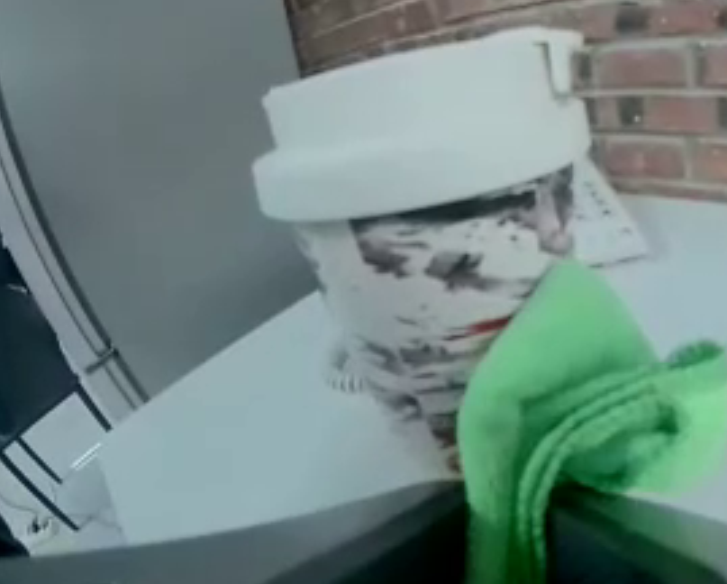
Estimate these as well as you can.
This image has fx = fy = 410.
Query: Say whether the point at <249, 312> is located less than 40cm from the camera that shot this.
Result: no
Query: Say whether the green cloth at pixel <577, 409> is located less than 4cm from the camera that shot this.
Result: no
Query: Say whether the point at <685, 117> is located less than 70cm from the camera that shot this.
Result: yes
